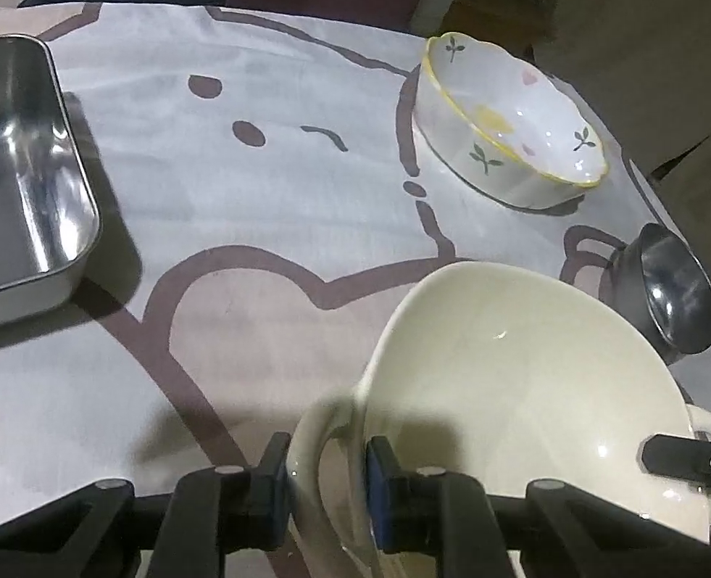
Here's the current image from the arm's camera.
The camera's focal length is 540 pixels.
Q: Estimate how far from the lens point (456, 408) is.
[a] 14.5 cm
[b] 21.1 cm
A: [b]
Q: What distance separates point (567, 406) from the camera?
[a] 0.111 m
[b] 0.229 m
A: [b]
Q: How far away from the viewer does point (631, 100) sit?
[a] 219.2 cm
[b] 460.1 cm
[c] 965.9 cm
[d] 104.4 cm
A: [a]
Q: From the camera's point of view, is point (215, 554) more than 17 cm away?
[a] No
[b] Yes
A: [a]
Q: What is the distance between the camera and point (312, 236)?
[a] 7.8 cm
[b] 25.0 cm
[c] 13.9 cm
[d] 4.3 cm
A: [b]
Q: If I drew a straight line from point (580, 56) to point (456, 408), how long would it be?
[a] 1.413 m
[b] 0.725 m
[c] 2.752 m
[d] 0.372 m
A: [c]
